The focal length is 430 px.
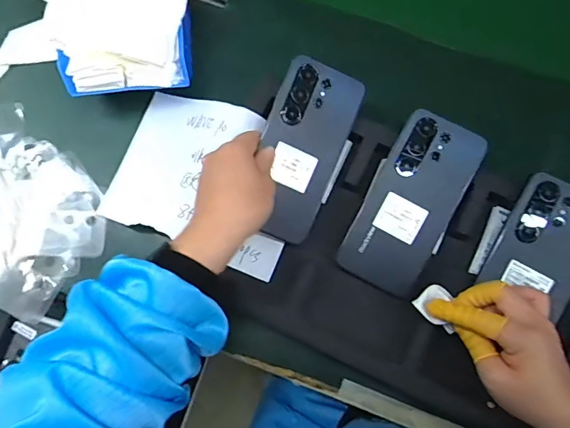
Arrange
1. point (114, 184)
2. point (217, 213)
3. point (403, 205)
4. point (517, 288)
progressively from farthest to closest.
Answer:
point (114, 184) > point (403, 205) > point (517, 288) > point (217, 213)

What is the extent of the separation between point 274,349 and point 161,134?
0.246 meters

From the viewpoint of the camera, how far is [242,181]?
33.7cm

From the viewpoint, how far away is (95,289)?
282 millimetres

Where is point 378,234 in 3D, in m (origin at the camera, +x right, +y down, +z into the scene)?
(0.088, 0.019, 0.407)

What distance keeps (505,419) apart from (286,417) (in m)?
0.293

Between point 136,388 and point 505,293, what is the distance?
28.9cm

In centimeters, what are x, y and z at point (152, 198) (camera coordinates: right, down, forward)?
(-13.0, -1.5, 42.2)

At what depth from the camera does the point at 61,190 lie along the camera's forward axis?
0.444m

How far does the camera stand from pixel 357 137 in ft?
1.406

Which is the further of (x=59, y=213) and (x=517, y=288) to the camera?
(x=59, y=213)

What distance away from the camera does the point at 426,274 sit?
0.408 metres

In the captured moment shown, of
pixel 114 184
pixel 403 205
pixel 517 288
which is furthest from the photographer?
pixel 114 184

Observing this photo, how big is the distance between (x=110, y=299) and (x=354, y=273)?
0.219 meters

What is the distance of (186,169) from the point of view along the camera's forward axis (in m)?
0.416

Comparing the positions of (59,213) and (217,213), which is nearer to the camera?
(217,213)

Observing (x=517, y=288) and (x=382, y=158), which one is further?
(x=382, y=158)

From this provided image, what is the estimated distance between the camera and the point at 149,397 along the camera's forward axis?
27.1 centimetres

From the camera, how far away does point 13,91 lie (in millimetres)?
480

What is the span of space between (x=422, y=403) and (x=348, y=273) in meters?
0.133

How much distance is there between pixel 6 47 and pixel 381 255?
47.2cm

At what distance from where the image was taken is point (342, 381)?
406 millimetres

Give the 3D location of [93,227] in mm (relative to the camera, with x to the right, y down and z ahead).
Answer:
(-195, 13, 440)
